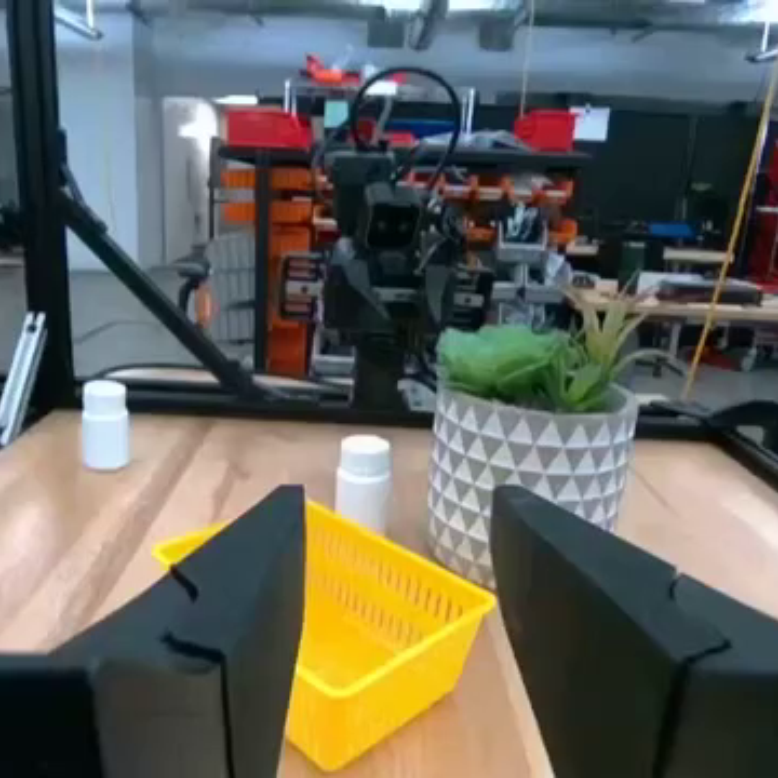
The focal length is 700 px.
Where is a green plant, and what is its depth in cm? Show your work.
Position in the image: (547, 370)
Edge pixels: (456, 389), (625, 343)
Size in pixels = √((625 - 456)² + (389 - 343)²) = 175 px
Actual size ≈ 11.4 cm
Depth = focal length · actual size / size in pixels = 700 · 11.4 / 175 = 45.6 cm
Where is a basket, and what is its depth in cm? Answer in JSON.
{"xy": [394, 612], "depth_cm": 38.9}
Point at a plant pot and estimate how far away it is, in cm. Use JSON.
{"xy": [547, 452], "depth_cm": 41.6}
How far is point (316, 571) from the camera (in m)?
0.431
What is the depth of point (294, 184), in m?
2.675
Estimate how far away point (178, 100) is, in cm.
511.1
